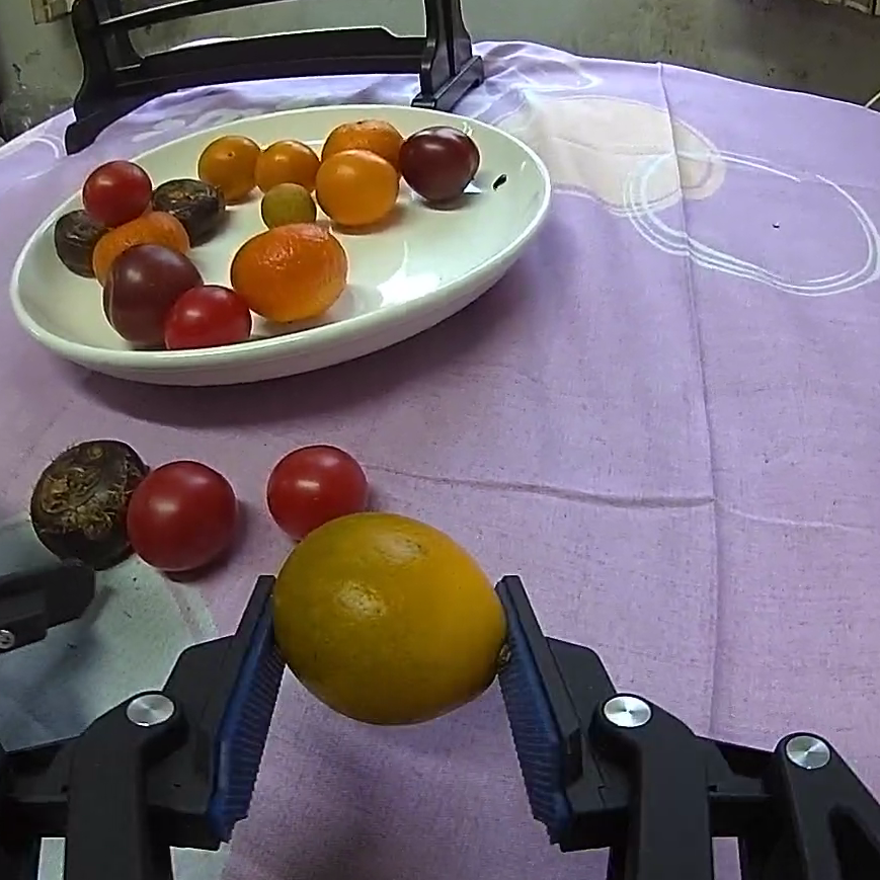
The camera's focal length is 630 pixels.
**Question:** If you crop this photo a little at a time from the top edge, which of the yellow-brown round fruit located at x=289, y=205 or the orange located at x=390, y=625 gets cut off first?
**Answer:** the yellow-brown round fruit

**Question:** Sorting the red tomato located at x=317, y=483 and the yellow-brown round fruit located at x=289, y=205 by pixel row counted from the top, largest first, which ends up first in the list: the yellow-brown round fruit located at x=289, y=205 or the red tomato located at x=317, y=483?
**Answer:** the red tomato

